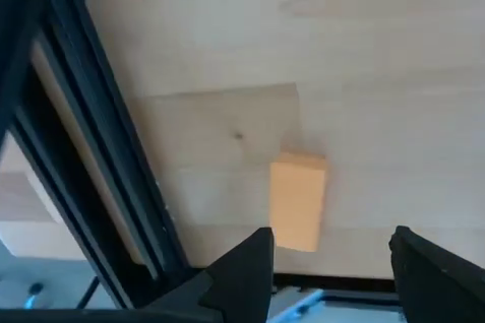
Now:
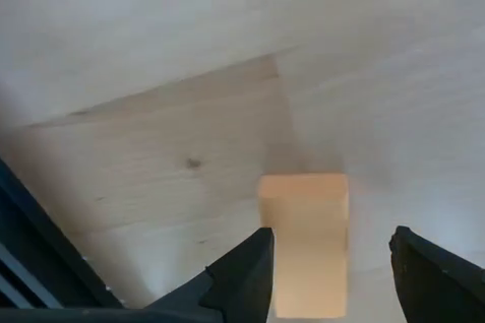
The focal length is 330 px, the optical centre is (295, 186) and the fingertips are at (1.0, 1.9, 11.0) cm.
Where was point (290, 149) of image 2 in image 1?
[298, 136]
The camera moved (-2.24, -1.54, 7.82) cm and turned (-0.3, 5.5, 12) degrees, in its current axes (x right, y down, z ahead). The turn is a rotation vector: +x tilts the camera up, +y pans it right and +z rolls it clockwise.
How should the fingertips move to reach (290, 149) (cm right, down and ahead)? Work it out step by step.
Same point in image 1: (298, 136)
Lens distortion: small
Corrected for the turn = (298, 136) rotated by (0.3, -5.5, -12) degrees = (256, 138)
Shift in x = 256 − 290 = -34 px
Pixels from centre = 256 − 295 = -39 px
Depth = (focal length × move right − pixels from centre × move ahead) ÷ shift = (330 × (-2.24) − (-39) × 7.82) ÷ (-34) = (-739.2 − (-304.98)) ÷ (-34) = -434.22 ÷ (-34) = 12.8 cm
Right of the camera = (x − centre x) × depth ÷ focal length = (290 − 295) × 12.8 ÷ 330 = -0.2 cm
Down from the camera = (y − centre y) × depth ÷ focal length = (149 − 186) × 12.8 ÷ 330 = -1.4 cm
Offset = (right, down, depth) − fingertips = (-0.2, -1.4, 12.8) − (1.0, 1.9, 11.0) = (-1.2, -3.3, 1.8) cm
Between the fingers? no
